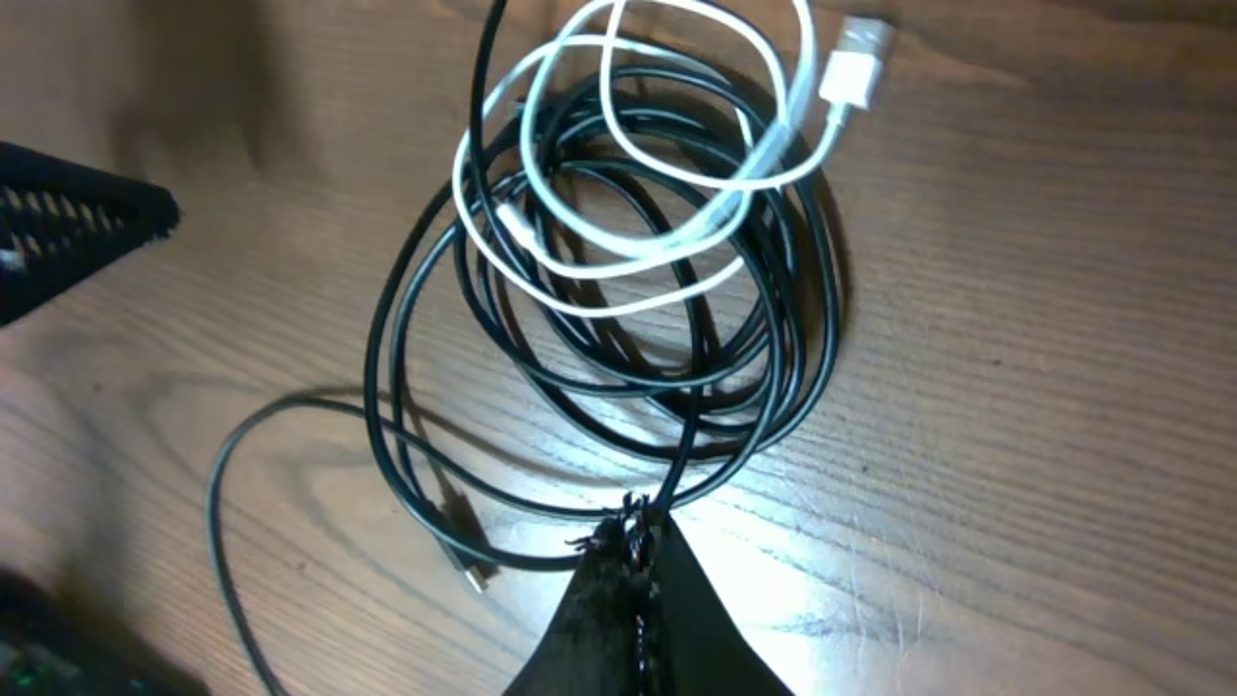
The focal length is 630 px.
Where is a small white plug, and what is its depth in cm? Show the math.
Location: (853, 70)
Edges: (832, 54), (880, 70)
Apparent size = sqrt((880 - 832)**2 + (70 - 54)**2) = 51 px
True size ~ 1.6 cm
Distance from the camera = focal length * true size / apparent size = 630 * 1.6 / 51 = 19.8 cm
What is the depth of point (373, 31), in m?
0.258
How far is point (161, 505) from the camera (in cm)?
35.4
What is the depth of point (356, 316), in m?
0.283
